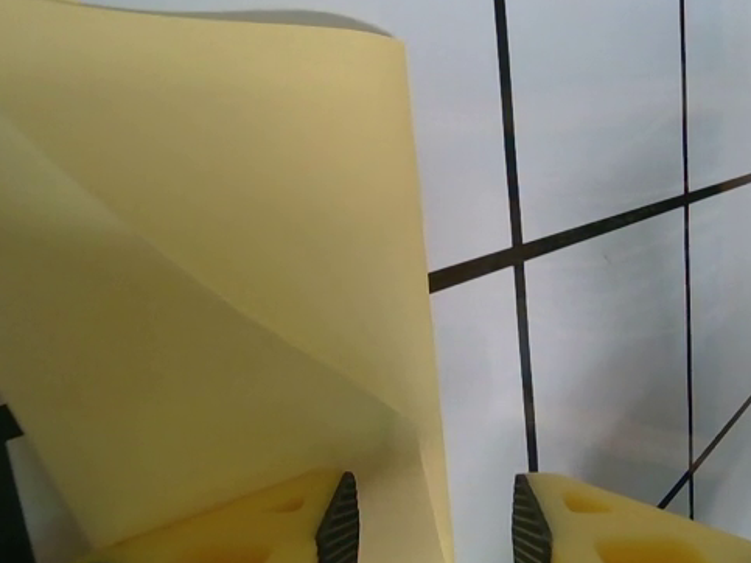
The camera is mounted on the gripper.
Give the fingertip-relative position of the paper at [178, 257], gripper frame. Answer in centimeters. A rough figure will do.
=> left by 3; up by 4; forward by 0
